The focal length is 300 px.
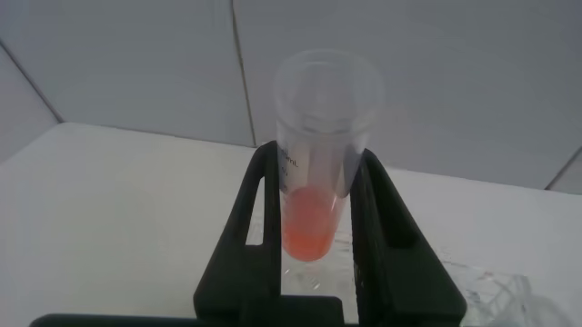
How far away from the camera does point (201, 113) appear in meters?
0.434

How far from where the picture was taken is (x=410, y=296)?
0.067m

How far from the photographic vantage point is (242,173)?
1.368 ft

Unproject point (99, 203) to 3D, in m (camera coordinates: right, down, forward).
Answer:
(-0.254, 0.050, 0.394)

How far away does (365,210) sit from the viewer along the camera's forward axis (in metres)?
0.092

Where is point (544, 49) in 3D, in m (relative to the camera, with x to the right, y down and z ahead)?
(0.239, -0.110, 0.274)

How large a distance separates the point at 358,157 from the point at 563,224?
1.221 feet

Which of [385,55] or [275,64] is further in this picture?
[275,64]

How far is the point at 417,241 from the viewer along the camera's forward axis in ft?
0.265

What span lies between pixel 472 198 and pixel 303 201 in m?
0.333

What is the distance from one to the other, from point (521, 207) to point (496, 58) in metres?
0.185

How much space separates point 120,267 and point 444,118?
408mm

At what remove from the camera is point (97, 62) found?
419 millimetres

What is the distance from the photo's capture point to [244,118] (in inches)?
16.57

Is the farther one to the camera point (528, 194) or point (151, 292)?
point (528, 194)

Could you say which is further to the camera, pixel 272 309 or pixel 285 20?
pixel 285 20

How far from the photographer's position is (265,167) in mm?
113

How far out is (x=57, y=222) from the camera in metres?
0.377

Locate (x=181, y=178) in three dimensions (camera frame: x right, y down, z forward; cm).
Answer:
(-15.2, 1.7, 41.7)

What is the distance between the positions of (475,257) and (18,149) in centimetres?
68.3

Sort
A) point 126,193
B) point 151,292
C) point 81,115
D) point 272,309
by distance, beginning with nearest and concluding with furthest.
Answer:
point 272,309 < point 151,292 < point 126,193 < point 81,115

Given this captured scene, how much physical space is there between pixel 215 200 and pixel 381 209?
0.321m

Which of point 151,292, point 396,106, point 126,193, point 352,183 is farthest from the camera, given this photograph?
point 126,193
